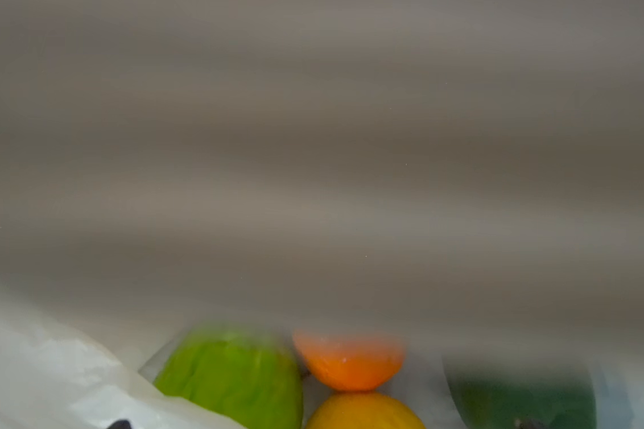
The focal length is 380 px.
Q1. How big is the light green fruit along its longest side, in centimetres? Round it.
A1. roughly 8 cm

Q2. So how far away from us is the light green fruit in this picture, in centimetres? Round it.
A2. roughly 21 cm

